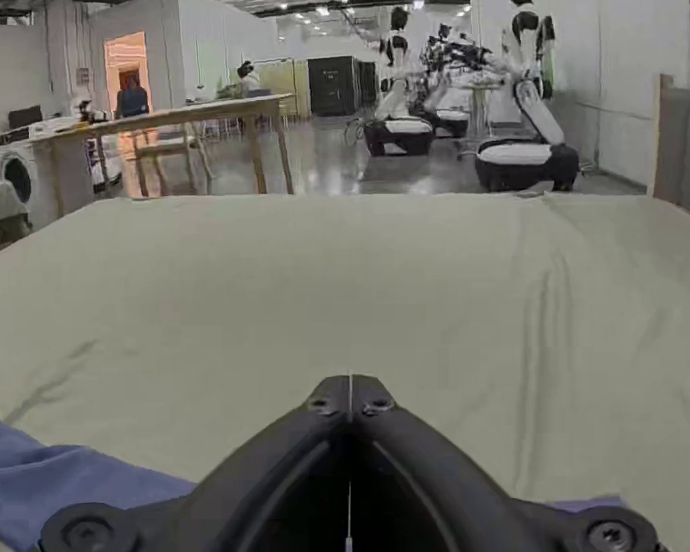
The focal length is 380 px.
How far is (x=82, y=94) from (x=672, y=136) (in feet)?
28.396

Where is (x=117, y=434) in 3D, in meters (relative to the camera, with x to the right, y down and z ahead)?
(-0.245, 0.182, 0.352)

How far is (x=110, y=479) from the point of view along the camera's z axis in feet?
0.962

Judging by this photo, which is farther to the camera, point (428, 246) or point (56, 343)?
point (428, 246)

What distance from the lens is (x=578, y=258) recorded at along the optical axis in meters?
0.632

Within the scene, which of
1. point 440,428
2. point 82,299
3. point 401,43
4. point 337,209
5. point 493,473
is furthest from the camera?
point 401,43

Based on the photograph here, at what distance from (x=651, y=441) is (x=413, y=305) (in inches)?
14.62

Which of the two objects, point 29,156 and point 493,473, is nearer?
point 493,473

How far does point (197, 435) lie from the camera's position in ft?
1.188

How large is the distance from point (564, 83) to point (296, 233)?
3.466 m

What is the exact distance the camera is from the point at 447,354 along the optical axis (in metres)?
0.459

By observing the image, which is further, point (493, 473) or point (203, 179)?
point (203, 179)

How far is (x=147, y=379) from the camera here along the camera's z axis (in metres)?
0.436

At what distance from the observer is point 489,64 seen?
193.6cm

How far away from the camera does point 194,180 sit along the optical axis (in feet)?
10.312

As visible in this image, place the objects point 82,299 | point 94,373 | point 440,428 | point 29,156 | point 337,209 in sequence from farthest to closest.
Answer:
point 29,156, point 337,209, point 82,299, point 94,373, point 440,428

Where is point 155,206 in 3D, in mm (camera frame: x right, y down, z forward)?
(-627, -213, 1144)

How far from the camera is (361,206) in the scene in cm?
100.0

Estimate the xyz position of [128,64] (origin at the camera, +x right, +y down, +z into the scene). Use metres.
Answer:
(-4.418, -4.064, 6.023)

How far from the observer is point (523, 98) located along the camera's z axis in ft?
6.922

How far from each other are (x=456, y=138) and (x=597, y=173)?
208.4cm

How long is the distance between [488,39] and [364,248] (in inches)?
216.52

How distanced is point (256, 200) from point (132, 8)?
743.9 centimetres
